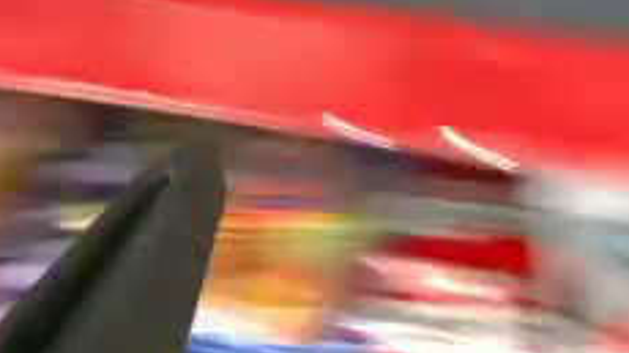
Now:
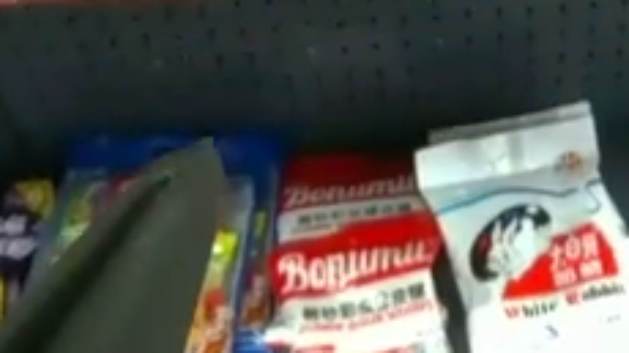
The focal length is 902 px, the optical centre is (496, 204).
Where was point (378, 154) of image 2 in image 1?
hidden
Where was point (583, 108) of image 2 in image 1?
out of view
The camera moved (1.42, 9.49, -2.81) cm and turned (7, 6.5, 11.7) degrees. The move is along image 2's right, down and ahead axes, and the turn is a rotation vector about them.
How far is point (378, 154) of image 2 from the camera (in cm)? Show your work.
Same point in image 1: hidden, so can't triangulate
Depth by eye ≈ 75.8 cm
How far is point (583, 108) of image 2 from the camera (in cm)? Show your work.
Same point in image 1: out of view, so can't triangulate
Depth by eye ≈ 76.7 cm
